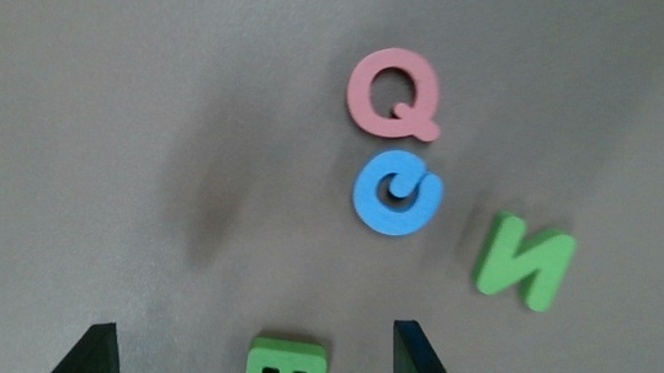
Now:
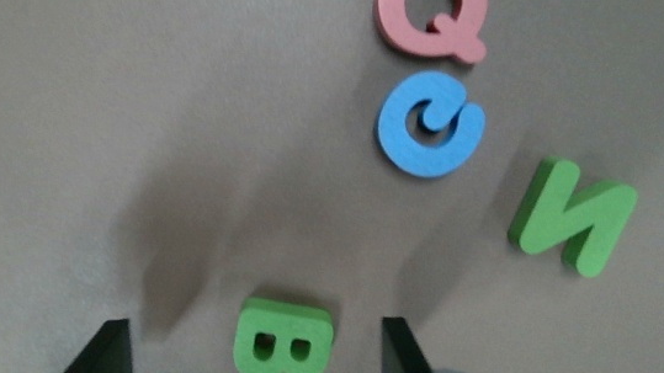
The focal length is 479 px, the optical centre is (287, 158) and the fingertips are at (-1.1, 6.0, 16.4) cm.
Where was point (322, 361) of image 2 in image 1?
out of view
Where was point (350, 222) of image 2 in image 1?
[336, 273]
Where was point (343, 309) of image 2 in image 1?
[335, 344]
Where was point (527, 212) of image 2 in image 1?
[483, 259]
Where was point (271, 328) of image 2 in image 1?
[275, 363]
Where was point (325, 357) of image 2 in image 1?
out of view
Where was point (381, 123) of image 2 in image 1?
[355, 194]
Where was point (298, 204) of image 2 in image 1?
[292, 260]
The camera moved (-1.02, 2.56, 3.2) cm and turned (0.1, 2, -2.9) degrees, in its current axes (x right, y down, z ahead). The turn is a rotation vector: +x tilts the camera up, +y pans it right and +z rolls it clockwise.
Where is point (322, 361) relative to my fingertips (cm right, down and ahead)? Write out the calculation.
Same point in image 1: out of view, so can't triangulate
Estimated depth ≈ 15.4 cm
Right of the camera = (x - centre x) * depth / focal length = (322 - 287) * 15.4 / 479 = 1.1 cm
Down from the camera = (y - centre y) * depth / focal length = (361 - 158) * 15.4 / 479 = 6.5 cm
Offset = (right, down, depth) - fingertips = (1.1, 6.5, 15.4) - (-1.1, 6.0, 16.4) = (2.2, 0.5, -1.0) cm
Is that point where the fingertips would close? maybe
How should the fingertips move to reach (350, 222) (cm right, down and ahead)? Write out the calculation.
Same point in image 1: (336, 273)
Lens distortion: small
With the camera's turn undone = (336, 273) rotated by (-0.1, -2, 2.9) degrees = (313, 275)
Shift in y = 275 - 222 = 53 px
Pixels from centre = 275 - 158 = 117 px
Depth = (focal length * move down - pixels from centre * move ahead) / shift = (479 * 2.56 - 117 * 3.2) / 53 = (1226.24 - 374.4) / 53 = 851.84 / 53 = 16.1 cm
Right of the camera = (x - centre x) * depth / focal length = (350 - 287) * 16.1 / 479 = 2.1 cm
Down from the camera = (y - centre y) * depth / focal length = (222 - 158) * 16.1 / 479 = 2.2 cm
Offset = (right, down, depth) - fingertips = (2.1, 2.2, 16.1) - (-1.1, 6.0, 16.4) = (3.2, -3.8, -0.3) cm
Is that point where the fingertips would close? no
